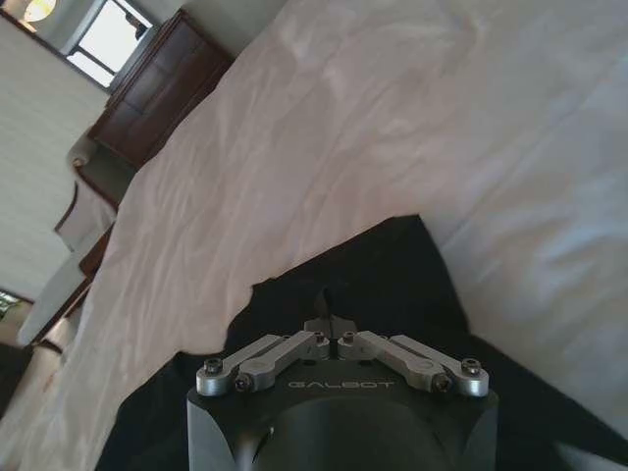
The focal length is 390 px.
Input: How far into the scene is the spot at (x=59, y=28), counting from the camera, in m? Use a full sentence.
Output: In camera coordinates, the spot at (x=59, y=28) has a depth of 2.739 m.
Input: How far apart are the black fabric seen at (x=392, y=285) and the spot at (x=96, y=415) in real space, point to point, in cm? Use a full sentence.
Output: distance from the black fabric seen at (x=392, y=285) to the spot at (x=96, y=415) is roughly 55.6 cm
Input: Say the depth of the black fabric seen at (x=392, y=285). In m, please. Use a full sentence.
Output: The estimated depth of the black fabric seen at (x=392, y=285) from the camera is 0.319 m.
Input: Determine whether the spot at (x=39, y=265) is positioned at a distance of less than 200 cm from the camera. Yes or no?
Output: No.
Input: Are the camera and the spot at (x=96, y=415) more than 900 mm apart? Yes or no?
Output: No.
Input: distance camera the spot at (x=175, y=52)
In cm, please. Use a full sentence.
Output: The camera is separated from the spot at (x=175, y=52) by 259.9 cm.
